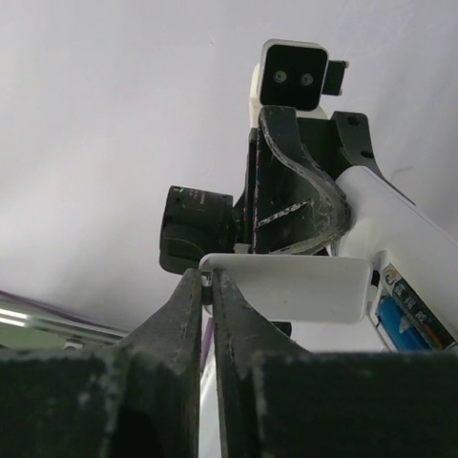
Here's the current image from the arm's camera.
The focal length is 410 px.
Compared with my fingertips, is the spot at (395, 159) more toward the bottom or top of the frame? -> top
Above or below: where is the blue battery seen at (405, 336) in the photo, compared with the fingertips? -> below
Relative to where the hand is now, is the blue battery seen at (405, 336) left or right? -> right
